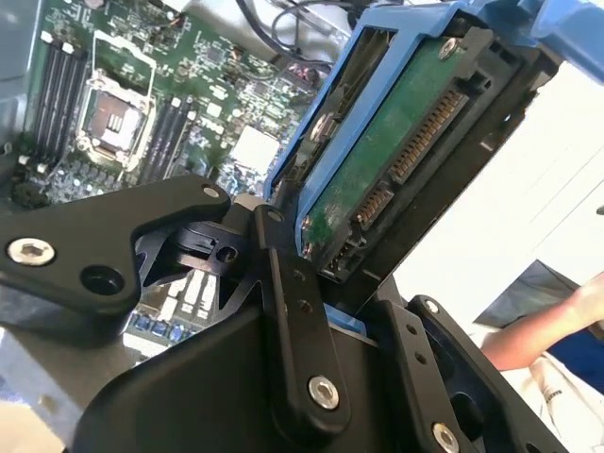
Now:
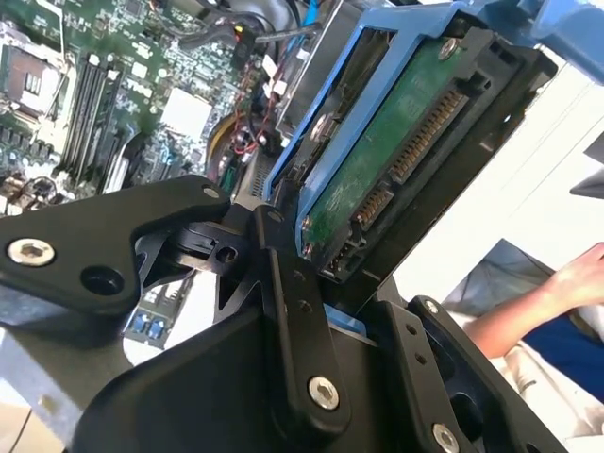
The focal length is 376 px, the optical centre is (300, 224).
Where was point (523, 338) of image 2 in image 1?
[547, 349]
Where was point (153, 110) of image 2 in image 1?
[223, 146]
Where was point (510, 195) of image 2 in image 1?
[546, 219]
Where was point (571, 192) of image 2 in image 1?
[597, 212]
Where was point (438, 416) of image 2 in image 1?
on the gripper
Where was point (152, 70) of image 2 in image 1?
[226, 110]
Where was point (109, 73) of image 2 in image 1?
[189, 113]
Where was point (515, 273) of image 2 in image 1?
[536, 285]
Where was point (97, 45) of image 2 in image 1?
[177, 88]
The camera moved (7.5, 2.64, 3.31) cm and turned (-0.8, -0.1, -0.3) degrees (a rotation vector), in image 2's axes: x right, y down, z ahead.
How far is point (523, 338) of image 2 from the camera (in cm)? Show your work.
Same point in image 1: (547, 349)
Lens distortion: small
Corrected for the turn = (547, 349) rotated by (0.8, 0.1, 0.3) degrees = (546, 345)
Shift in x = 546 − 523 = 23 px
Pixels from centre = 546 − 300 = 246 px
Depth = (focal length × move right − pixels from centre × move ahead) / shift = (376 × 7.5 − 246 × 3.31) / 23 = (2820 − 814.26) / 23 = 2005.74 / 23 = 87.2 cm
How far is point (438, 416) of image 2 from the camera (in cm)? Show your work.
Same point in image 1: it moves with the camera, so can't triangulate
Estimated depth ≈ 7.5 cm
